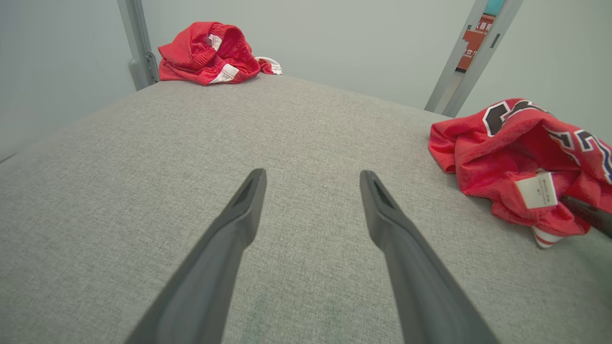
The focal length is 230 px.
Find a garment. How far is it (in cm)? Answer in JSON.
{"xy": [506, 158], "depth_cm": 22.7}
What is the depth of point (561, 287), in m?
0.180
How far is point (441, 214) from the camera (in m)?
0.222
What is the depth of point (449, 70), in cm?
64.5
